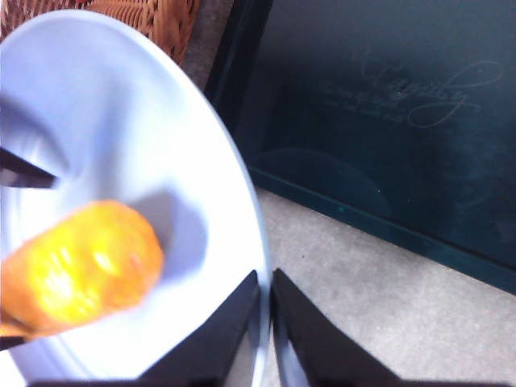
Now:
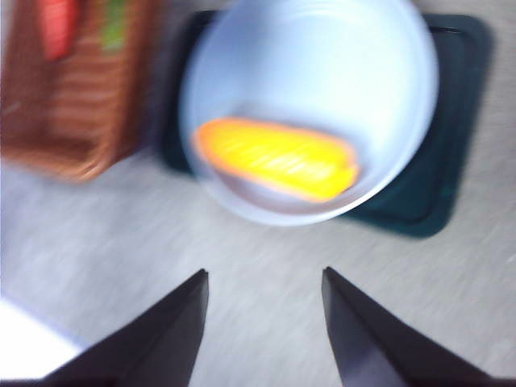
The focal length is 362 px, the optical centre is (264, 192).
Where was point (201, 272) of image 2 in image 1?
on the gripper
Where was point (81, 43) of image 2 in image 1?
out of view
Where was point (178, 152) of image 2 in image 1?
hidden
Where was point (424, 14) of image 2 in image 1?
out of view
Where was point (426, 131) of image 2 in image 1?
out of view
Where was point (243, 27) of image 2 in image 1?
out of view
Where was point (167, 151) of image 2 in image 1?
hidden
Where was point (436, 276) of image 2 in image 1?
out of view
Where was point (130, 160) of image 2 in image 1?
hidden
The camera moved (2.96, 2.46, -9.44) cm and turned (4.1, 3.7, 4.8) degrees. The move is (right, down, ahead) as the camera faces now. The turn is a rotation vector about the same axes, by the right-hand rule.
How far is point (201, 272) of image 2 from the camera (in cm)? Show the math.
Match in image 1: it moves with the camera, so can't triangulate
Estimated depth ≈ 11.8 cm
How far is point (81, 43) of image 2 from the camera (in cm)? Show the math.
Match in image 1: out of view, so can't triangulate
Estimated depth ≈ 42.1 cm
